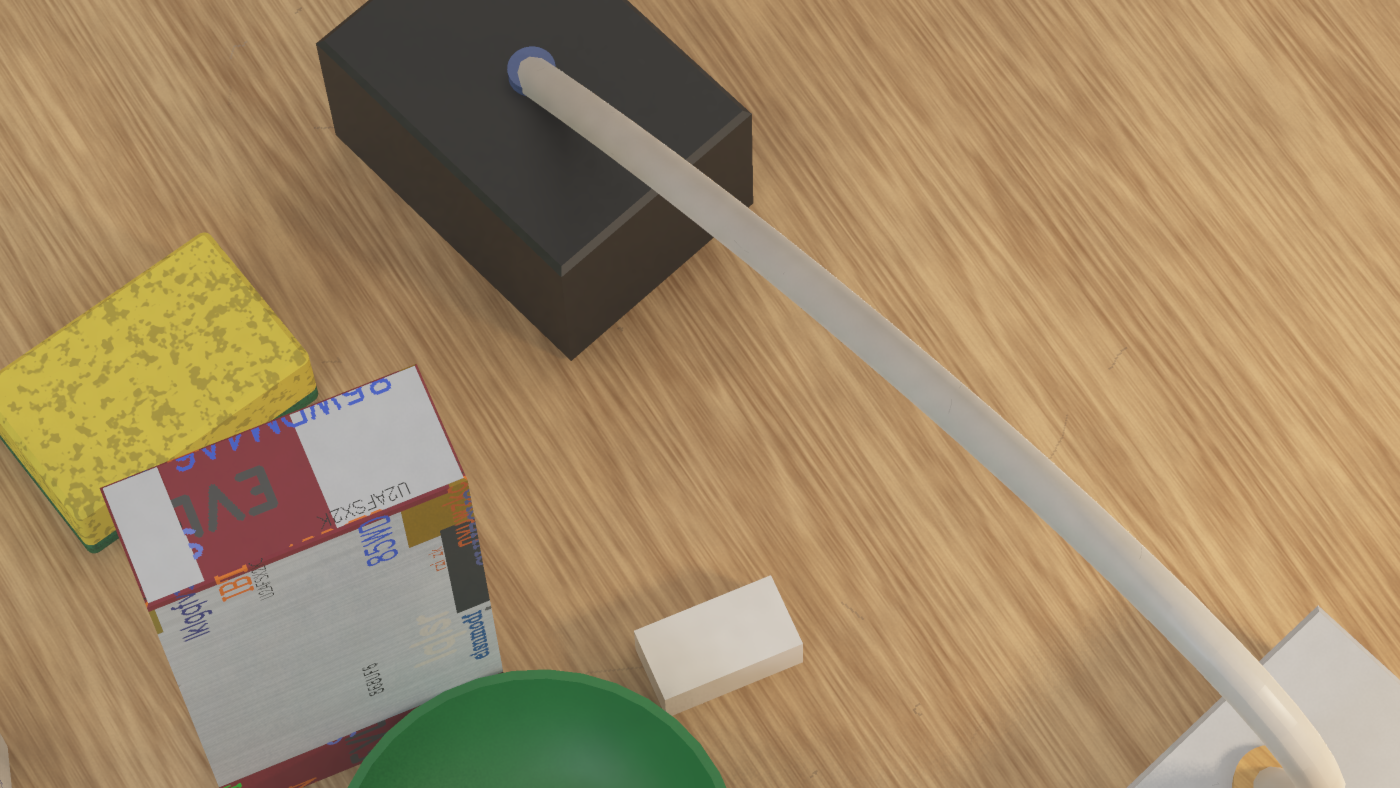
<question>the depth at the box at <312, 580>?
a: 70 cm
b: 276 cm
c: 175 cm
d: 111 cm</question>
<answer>d</answer>
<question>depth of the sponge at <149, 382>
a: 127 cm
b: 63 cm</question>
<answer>a</answer>
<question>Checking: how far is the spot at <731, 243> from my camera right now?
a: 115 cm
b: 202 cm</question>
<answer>a</answer>
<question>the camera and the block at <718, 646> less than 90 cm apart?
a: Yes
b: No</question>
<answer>b</answer>
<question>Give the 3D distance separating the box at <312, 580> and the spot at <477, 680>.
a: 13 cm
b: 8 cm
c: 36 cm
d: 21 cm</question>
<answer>a</answer>
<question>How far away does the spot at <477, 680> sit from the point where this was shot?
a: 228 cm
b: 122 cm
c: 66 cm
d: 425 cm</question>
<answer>b</answer>
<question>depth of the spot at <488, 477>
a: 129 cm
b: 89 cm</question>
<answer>a</answer>
